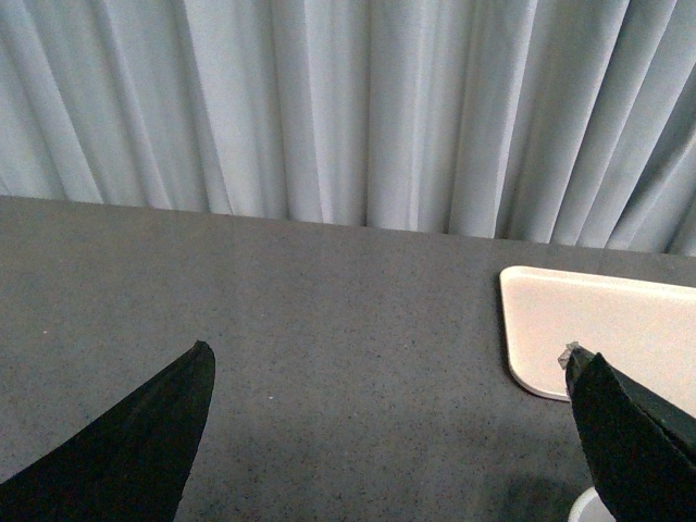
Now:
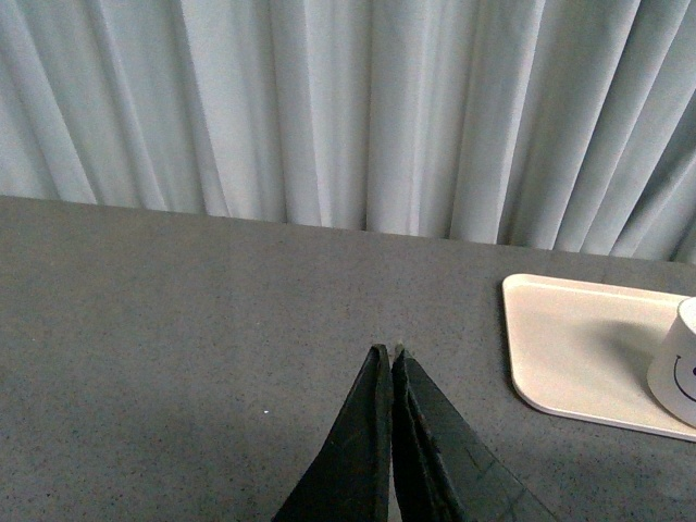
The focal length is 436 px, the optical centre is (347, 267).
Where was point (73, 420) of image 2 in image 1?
[85, 406]
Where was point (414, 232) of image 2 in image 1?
[414, 227]
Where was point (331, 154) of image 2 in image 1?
[331, 152]
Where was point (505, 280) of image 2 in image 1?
[502, 272]
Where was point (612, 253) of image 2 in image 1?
[608, 246]
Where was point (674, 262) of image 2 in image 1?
[668, 254]
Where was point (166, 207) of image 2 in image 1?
[171, 205]
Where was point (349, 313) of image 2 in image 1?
[350, 305]
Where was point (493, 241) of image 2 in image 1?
[491, 236]
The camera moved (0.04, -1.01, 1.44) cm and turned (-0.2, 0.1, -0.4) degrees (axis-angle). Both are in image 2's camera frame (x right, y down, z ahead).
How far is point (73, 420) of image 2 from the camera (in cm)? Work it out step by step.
Same point in image 1: (85, 406)
Lens distortion: small
Corrected for the turn = (85, 406) rotated by (0.2, -0.1, 0.4) degrees = (83, 403)
Parallax in y = 403 - 420 = -17 px
Pixels from centre = 403 - 267 = 136 px
Depth = (focal length * move down - pixels from centre * move ahead) / parallax = (436 * (-1.01) - 136 * 1.44) / (-17) = (-440.36 - 195.84) / (-17) = -636.2 / (-17) = 37.4 cm
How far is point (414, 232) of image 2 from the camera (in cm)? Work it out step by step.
Same point in image 1: (414, 227)
Lens distortion: small
Corrected for the turn = (414, 227) rotated by (0.2, -0.1, 0.4) degrees = (414, 226)
Parallax in y = 226 - 232 = -6 px, too small to triangulate
Depth ≈ 69.6 cm
